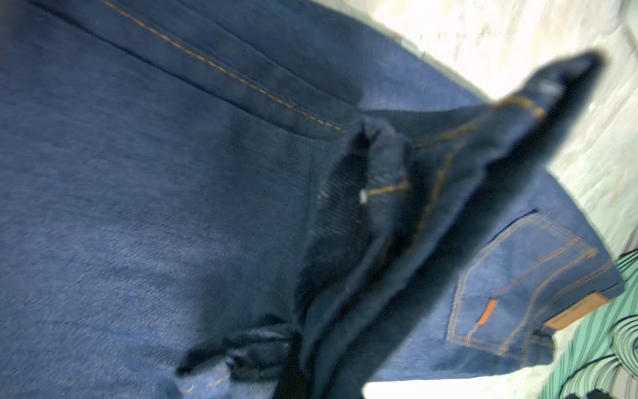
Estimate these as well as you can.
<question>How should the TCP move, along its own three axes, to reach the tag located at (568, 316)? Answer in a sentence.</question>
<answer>The TCP reaches the tag located at (568, 316) after a tool-frame translation of 36.6 cm right, 19.3 cm down and 15.5 cm forward.</answer>
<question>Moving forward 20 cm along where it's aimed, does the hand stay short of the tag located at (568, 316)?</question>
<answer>no</answer>
